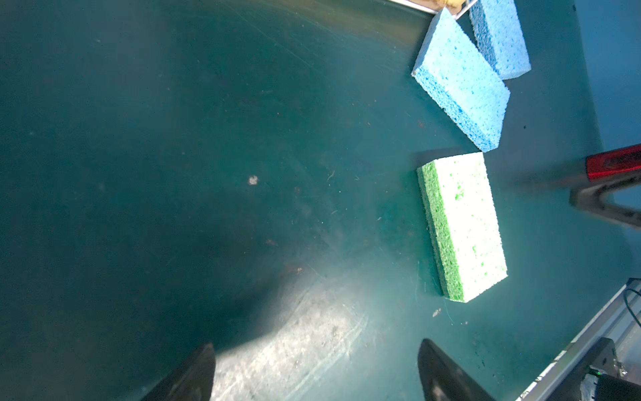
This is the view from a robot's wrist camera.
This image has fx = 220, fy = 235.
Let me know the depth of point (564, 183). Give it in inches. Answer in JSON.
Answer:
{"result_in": 12.5}
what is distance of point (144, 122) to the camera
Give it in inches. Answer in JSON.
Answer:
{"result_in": 4.7}
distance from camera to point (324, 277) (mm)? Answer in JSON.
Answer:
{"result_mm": 156}
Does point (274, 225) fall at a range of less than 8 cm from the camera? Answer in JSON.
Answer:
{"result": false}
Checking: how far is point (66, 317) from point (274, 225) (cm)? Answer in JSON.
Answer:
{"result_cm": 10.4}
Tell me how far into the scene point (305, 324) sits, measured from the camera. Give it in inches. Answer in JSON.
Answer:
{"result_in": 5.9}
